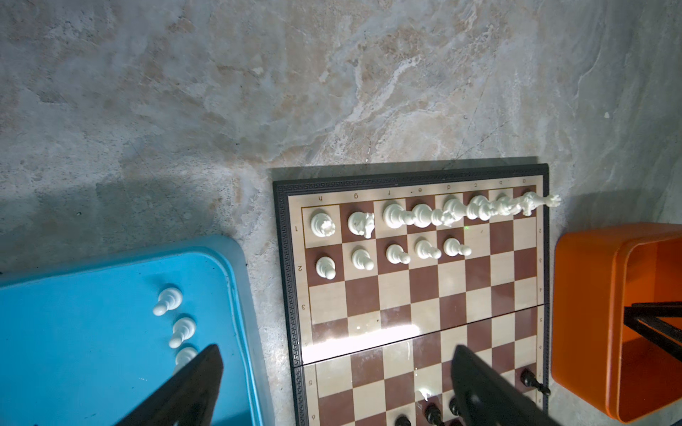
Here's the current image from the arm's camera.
Seen from the wrist camera, the white pawn at <171, 295> is offset from the fingertips by 123 mm left.
Of the orange tray at <616, 267> and the board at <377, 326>, the one with less distance to the fingertips is the board.
Measured at the fingertips, my distance to the blue tray at <88, 357> is 206 mm.
Looking down the gripper's axis, the fingertips are behind the white pawn at <171, 295> by 79 mm.
